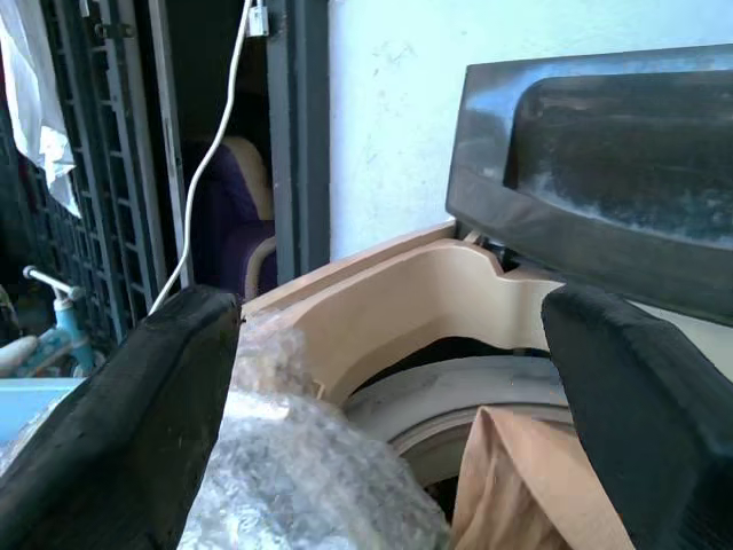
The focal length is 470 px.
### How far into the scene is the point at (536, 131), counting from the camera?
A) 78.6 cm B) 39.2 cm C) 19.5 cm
B

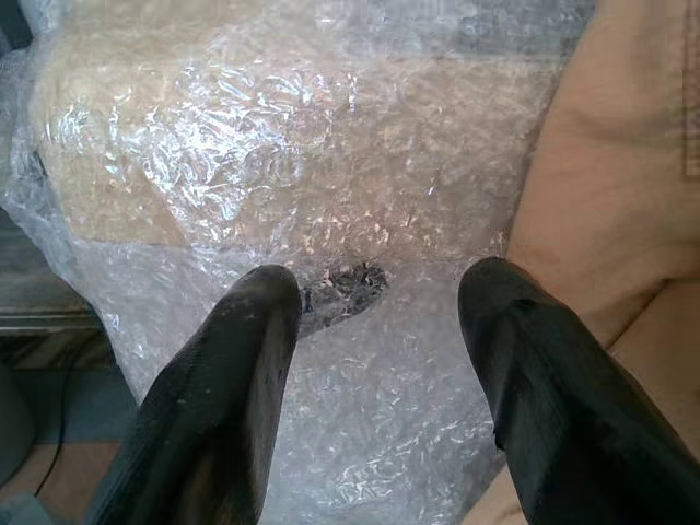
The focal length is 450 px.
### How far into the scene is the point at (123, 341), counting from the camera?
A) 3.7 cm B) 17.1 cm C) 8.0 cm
B

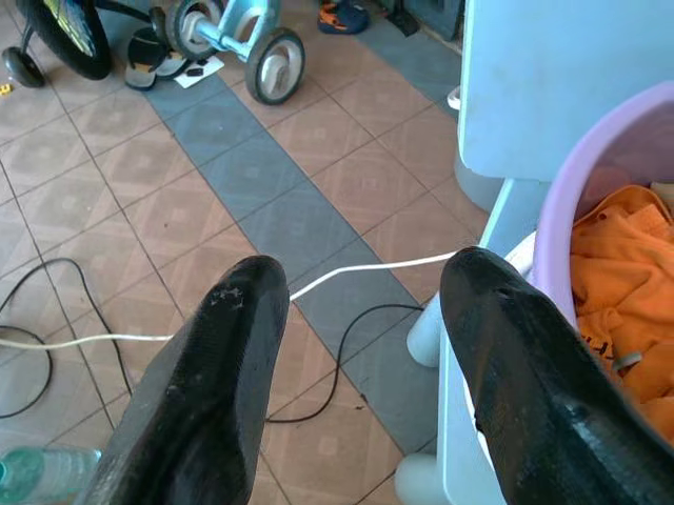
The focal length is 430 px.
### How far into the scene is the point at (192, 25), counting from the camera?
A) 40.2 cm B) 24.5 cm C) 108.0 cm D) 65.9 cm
C

